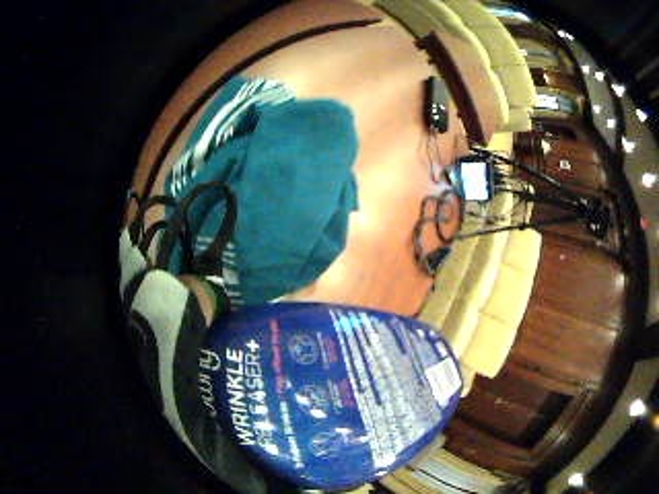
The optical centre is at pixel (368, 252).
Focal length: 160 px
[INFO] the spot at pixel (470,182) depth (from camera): 42.4 centimetres
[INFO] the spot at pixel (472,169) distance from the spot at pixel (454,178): 9.7 centimetres
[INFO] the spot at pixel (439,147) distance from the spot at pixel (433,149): 3.4 centimetres
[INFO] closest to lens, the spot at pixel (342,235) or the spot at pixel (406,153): The spot at pixel (342,235)
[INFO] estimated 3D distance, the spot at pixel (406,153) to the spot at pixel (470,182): 30.4 centimetres
